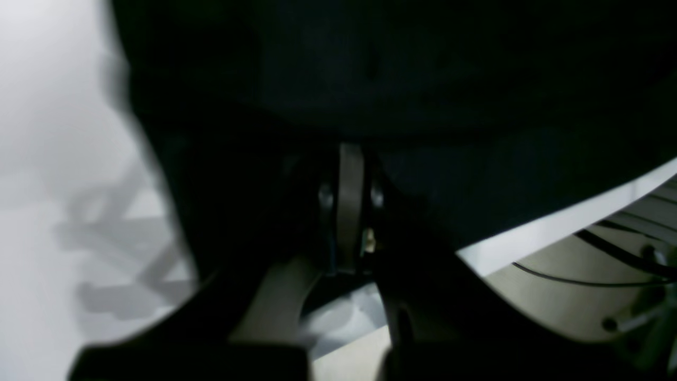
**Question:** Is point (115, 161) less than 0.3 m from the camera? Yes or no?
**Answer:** yes

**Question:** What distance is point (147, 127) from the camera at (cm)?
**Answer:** 12.4 cm

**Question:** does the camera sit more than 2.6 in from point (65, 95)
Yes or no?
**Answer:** yes

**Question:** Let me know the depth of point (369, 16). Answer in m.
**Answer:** 0.136 m

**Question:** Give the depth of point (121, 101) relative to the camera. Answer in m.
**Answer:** 0.121 m

